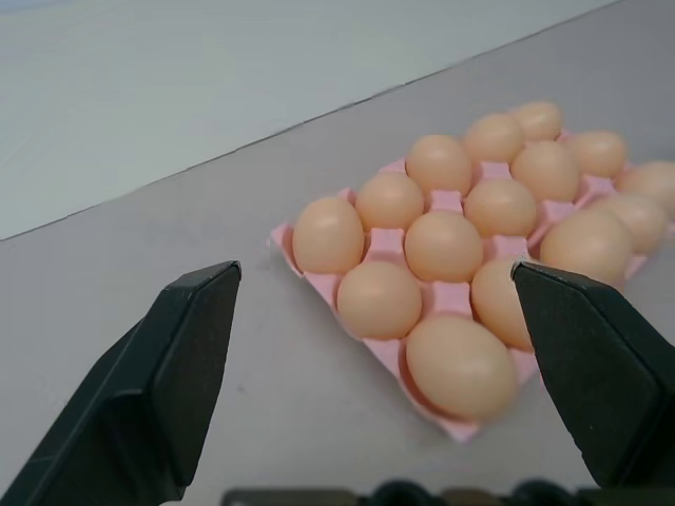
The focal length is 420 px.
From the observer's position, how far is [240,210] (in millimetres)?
268

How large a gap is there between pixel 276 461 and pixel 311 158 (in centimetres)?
20.8

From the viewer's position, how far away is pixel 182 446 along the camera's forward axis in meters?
0.07

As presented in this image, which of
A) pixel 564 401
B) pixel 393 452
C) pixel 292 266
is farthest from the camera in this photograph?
pixel 292 266

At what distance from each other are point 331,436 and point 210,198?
0.17 m

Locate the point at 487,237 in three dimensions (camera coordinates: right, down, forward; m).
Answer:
(0.078, -0.009, 0.216)

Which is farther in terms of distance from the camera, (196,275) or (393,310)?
(393,310)

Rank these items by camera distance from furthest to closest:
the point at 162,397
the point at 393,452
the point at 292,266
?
the point at 292,266
the point at 393,452
the point at 162,397

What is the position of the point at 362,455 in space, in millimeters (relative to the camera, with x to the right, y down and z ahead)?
(10, 83, 171)

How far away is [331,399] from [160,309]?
0.13 metres

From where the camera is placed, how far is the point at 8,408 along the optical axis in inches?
7.17

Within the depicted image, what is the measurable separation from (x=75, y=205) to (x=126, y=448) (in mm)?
258

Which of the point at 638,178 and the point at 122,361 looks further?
the point at 638,178

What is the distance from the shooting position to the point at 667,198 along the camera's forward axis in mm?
238

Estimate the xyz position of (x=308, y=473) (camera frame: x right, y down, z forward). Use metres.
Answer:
(-0.012, 0.088, 0.165)

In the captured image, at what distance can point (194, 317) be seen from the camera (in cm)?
7.2

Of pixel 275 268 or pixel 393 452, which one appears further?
pixel 275 268

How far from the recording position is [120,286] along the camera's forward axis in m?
0.23

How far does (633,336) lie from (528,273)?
3.1cm

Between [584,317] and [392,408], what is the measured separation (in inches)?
5.00

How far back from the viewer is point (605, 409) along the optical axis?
0.07 m

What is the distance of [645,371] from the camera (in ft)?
0.20

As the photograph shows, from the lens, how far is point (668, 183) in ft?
0.79
